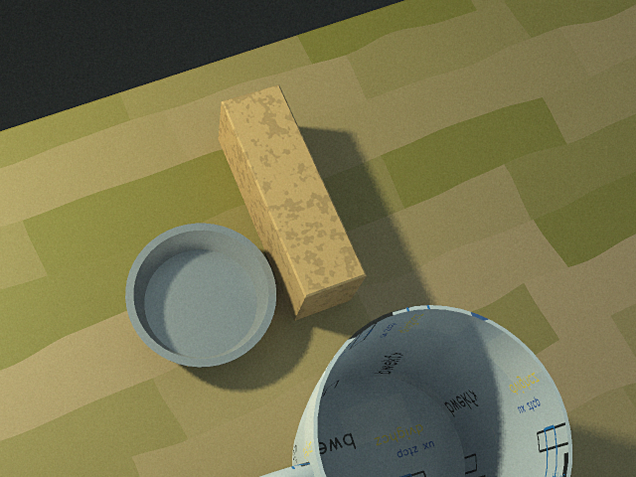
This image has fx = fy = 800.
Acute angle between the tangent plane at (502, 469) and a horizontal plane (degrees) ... 86°
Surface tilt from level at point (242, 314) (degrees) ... 0°
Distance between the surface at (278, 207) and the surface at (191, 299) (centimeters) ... 6 centimetres
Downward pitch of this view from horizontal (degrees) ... 67°
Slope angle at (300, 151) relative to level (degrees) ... 0°
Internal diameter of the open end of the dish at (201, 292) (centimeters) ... 6 centimetres
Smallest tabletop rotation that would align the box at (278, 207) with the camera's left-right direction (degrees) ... 67°
